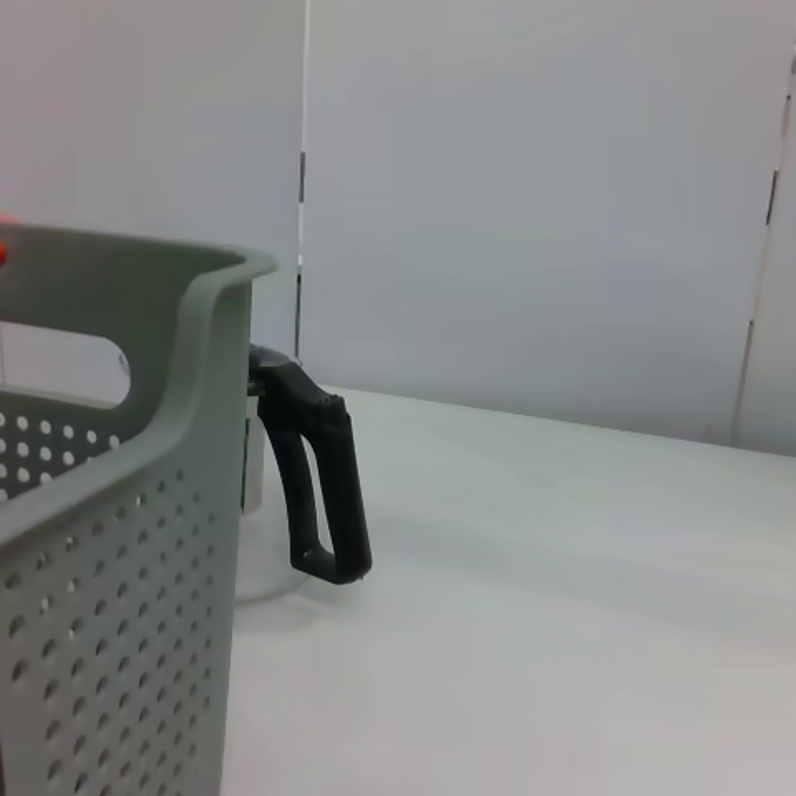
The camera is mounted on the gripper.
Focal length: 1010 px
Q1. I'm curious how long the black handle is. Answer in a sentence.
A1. Taking its longest dimension, the black handle measures about 111 mm.

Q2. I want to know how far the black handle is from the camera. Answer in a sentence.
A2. The photo places the black handle at a depth of 474 mm.

